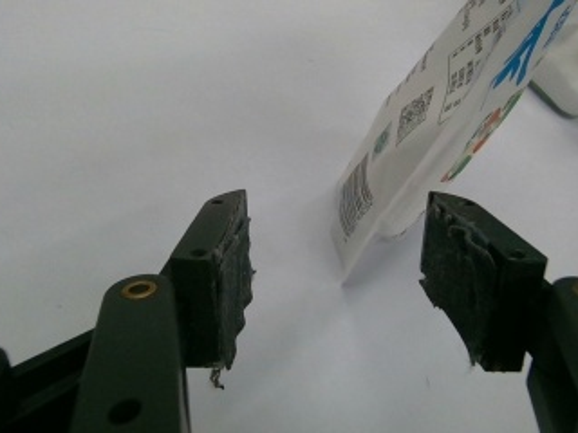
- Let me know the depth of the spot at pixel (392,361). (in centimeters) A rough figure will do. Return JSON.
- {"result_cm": 15}
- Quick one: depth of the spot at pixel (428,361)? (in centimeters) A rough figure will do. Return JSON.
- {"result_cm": 16}
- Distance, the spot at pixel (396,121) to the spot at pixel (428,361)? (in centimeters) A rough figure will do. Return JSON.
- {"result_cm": 10}
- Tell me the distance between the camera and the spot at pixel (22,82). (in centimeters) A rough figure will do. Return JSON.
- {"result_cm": 18}
